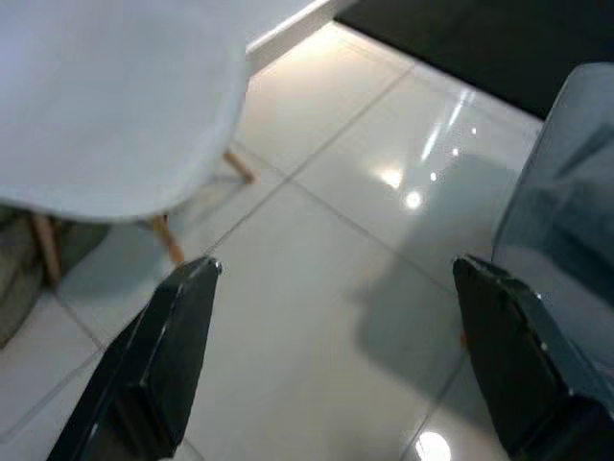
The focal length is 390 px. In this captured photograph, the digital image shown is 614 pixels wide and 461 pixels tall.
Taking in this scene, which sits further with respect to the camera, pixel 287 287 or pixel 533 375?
pixel 287 287

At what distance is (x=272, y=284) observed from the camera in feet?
2.89

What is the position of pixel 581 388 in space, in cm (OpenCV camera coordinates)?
(4.5, 2.6, 6.4)

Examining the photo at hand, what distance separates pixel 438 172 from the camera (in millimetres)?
1048

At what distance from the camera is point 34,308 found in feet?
2.80

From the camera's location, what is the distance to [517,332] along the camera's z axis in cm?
7.8

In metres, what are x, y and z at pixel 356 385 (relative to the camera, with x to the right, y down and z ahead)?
(0.095, 0.317, 0.795)

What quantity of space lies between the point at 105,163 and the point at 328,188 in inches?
23.06

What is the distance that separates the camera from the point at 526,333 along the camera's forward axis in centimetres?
7.5

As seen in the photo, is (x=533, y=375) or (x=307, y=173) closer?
(x=533, y=375)

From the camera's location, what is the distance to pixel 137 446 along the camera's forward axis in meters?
0.07

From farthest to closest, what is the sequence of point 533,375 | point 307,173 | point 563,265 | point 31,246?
1. point 307,173
2. point 31,246
3. point 563,265
4. point 533,375

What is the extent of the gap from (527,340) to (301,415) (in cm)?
77.7

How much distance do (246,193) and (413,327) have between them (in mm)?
514

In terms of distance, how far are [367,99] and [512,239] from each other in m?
0.79

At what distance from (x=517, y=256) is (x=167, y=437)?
51.9cm

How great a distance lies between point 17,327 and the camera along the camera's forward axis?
2.674 feet

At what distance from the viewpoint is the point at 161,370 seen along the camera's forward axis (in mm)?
72

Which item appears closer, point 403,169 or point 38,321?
point 38,321

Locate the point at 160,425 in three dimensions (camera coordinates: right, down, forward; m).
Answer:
(-0.028, 0.037, 0.073)

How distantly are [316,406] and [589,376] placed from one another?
30.80 inches

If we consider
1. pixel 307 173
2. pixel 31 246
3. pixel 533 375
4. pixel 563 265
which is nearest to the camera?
pixel 533 375

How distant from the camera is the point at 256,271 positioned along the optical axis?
2.936ft
